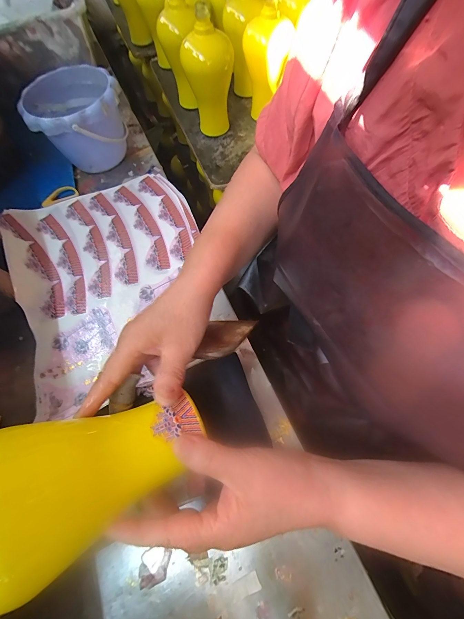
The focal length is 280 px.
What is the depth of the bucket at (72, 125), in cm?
48.2
